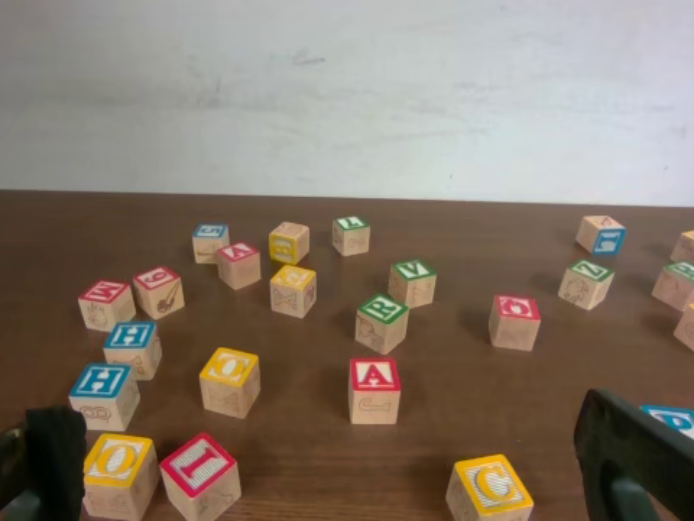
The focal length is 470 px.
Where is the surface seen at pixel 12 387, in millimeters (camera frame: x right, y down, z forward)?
(-237, 90, 315)

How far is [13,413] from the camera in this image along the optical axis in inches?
11.63

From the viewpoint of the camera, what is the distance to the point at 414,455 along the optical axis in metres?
0.29

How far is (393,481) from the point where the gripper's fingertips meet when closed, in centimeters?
20.4

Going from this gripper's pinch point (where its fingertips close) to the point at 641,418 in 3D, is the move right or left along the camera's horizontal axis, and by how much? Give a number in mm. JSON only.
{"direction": "right", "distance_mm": 56}

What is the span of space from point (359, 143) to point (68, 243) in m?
0.36

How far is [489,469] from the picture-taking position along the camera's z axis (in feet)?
0.81

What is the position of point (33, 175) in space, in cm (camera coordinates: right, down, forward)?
(-42.7, -11.5, 60.8)

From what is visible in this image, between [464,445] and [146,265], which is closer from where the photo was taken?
[464,445]

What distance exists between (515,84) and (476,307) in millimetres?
291

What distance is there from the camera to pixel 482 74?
0.55m

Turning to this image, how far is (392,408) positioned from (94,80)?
1.707ft

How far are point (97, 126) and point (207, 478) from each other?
507 millimetres

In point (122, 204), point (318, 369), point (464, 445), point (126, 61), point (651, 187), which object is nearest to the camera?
point (464, 445)

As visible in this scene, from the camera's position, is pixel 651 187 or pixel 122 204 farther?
pixel 651 187

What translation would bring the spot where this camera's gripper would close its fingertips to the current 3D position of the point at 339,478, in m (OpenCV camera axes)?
(0.003, 0.093, 0.177)

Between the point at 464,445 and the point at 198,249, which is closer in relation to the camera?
the point at 464,445

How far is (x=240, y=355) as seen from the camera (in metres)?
0.31

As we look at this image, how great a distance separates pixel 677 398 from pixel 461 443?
0.17 m

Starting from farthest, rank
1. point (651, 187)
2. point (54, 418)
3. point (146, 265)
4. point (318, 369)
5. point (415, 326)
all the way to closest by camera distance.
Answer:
point (651, 187), point (146, 265), point (415, 326), point (318, 369), point (54, 418)

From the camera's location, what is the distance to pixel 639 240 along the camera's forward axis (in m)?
0.55

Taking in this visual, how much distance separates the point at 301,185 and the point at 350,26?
20.0 cm

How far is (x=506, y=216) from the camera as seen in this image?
1.947 ft

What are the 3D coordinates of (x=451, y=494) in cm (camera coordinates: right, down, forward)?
(5.6, 12.7, 25.7)

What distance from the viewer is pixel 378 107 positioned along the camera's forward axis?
570 mm

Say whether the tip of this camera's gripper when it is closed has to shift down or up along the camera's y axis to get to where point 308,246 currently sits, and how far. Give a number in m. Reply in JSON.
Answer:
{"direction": "up", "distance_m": 0.049}

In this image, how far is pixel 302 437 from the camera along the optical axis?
29.4cm
